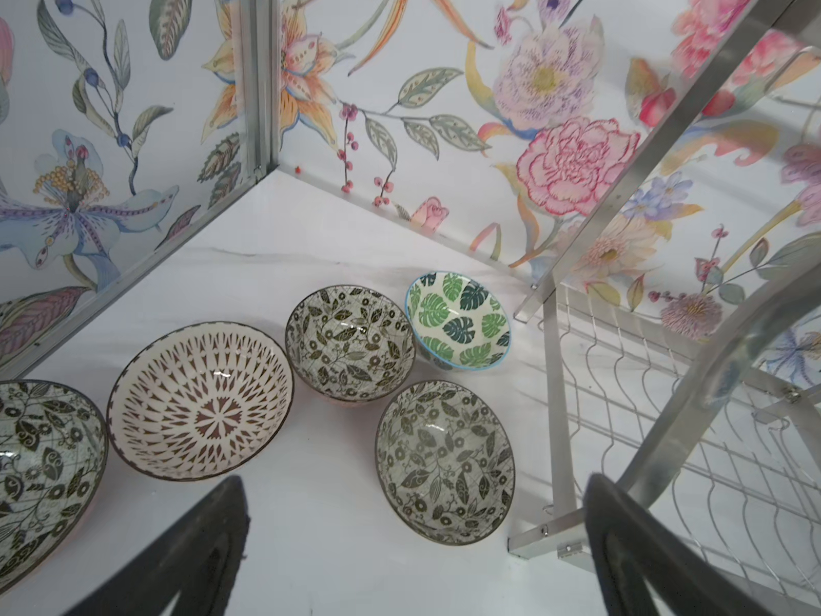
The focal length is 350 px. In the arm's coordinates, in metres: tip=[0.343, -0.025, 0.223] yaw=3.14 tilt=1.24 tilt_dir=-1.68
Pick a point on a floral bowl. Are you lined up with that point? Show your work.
Floral bowl: at (348, 330)
Spot straight below the gripper: (325, 589)
Error right in the picture ≈ -0.014 m (measured in the arm's xy plane; from this camera angle, the point appears right of the landing spot)
Error up in the picture ≈ 0.198 m
Picture right, in the arm's axes = (cos(yaw), sin(yaw)) = (cos(3.14), sin(3.14)) = (-1.000, 0.002)
Picture up, in the arm's axes = (-sin(yaw), cos(yaw)) = (-0.002, -1.000)
Move = error right × picture right + error up × picture up = -0.014 × (-1.000, 0.002) + 0.198 × (-0.002, -1.000) = (0.014, -0.198) m
Goal = tip + move = (0.343, -0.025) + (0.014, -0.198) = (0.357, -0.223) m
Distance to move = √(0.014² + (-0.198)²) = 0.198 m
Lined up (within 0.02 m)? 0.198 ≥ 0.02, so no
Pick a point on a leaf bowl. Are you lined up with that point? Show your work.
Leaf bowl: at (16, 435)
Spot straight below the gripper: (325, 589)
Error right in the picture ≈ -0.216 m
Error up in the picture ≈ 0.069 m
Picture right, in the arm's axes = (cos(yaw), sin(yaw)) = (cos(3.14), sin(3.14)) = (-1.000, 0.002)
Picture up, in the arm's axes = (-sin(yaw), cos(yaw)) = (-0.002, -1.000)
Move = error right × picture right + error up × picture up = -0.216 × (-1.000, 0.002) + 0.069 × (-0.002, -1.000) = (0.216, -0.069) m
Goal = tip + move = (0.343, -0.025) + (0.216, -0.069) = (0.559, -0.094) m
Distance to move = √(0.216² + (-0.069)²) = 0.227 m
Lined up (within 0.02 m)? 0.227 ≥ 0.02, so no
